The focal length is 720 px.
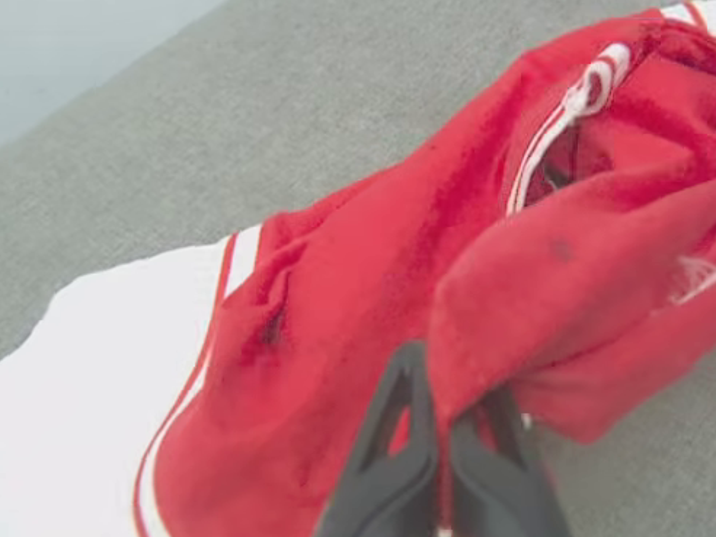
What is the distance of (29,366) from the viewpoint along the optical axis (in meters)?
0.274

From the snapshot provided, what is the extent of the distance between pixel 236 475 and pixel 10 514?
9.2 centimetres

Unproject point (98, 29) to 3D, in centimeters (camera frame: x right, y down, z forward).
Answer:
(-19.4, -17.9, 57.6)

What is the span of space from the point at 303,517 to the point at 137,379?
0.090m

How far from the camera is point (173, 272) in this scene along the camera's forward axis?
276 mm

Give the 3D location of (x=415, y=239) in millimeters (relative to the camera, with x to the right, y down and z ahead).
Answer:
(17, -9, 217)

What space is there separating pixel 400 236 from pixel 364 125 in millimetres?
124

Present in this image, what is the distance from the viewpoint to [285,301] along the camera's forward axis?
8.81 inches

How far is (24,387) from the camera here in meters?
0.268

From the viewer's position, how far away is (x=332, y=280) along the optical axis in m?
0.220

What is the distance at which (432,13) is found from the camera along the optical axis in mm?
379

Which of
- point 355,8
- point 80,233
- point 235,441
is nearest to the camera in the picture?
point 235,441

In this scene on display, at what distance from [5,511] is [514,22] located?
0.991ft

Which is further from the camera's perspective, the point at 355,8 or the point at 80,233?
the point at 355,8

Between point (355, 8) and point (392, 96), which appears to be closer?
point (392, 96)

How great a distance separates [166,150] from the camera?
14.07 inches

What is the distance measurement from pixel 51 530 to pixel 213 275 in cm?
9.8

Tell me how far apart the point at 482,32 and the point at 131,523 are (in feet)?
0.891

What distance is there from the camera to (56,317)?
282 millimetres

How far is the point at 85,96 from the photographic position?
43.2 centimetres

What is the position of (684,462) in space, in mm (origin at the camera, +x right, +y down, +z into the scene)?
(100, 60, 204)

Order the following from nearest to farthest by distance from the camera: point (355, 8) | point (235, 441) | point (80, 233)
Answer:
point (235, 441) → point (80, 233) → point (355, 8)
